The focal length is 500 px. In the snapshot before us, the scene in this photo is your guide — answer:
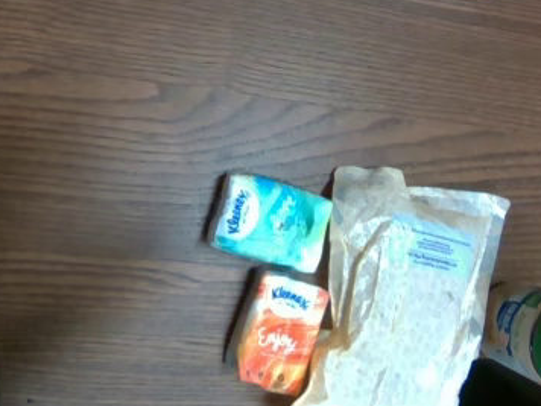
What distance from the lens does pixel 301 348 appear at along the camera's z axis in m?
0.34

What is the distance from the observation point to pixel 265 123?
0.36 meters

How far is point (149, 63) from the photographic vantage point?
33.5cm

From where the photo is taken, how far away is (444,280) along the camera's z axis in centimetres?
36.1

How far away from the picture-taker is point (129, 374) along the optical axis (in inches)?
13.06

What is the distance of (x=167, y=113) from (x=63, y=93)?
0.07 m

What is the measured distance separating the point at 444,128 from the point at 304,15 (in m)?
0.14

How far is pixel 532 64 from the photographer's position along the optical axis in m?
0.43

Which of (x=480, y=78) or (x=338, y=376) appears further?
(x=480, y=78)

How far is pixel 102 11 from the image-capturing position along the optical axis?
1.070ft

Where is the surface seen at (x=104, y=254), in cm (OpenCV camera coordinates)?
(-11.3, 3.5, 32.7)

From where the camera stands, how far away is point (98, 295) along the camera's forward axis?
325 mm

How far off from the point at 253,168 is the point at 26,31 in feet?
0.58

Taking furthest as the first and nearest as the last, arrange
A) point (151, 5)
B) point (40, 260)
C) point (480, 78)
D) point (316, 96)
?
point (480, 78), point (316, 96), point (151, 5), point (40, 260)

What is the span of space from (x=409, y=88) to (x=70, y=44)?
0.827 ft

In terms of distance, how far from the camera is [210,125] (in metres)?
0.35

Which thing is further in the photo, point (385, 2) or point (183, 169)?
point (385, 2)

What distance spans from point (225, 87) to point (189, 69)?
0.03 metres

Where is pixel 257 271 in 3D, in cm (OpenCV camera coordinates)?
(-1.0, 4.7, 34.2)

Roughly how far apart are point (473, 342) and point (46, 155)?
0.34 meters

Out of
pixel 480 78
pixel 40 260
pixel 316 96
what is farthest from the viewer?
pixel 480 78

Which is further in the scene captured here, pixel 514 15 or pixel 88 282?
pixel 514 15

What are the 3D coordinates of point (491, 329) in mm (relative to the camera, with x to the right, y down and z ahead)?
(166, 96, 388)
